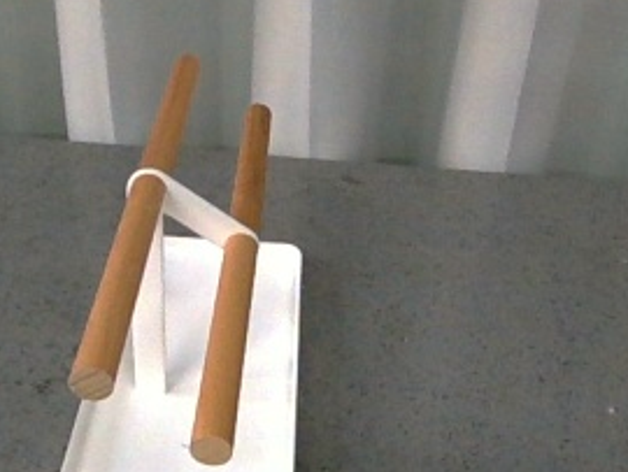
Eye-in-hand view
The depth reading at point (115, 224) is 603 mm.
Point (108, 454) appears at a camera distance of 441 mm.
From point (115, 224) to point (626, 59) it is 380 mm.
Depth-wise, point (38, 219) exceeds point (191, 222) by 204 mm.
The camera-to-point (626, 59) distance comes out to 670 mm.
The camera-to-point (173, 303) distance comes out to 525 mm.
